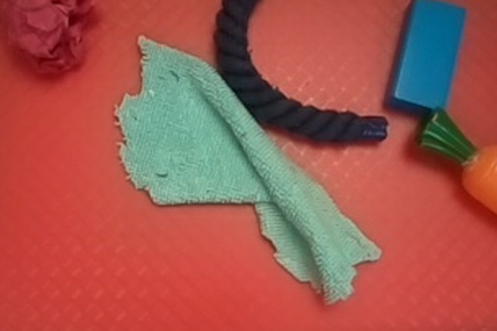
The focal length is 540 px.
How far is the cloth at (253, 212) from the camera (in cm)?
28.4
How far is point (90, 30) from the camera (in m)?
0.294
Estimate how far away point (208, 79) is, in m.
0.286
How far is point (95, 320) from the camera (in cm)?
28.4
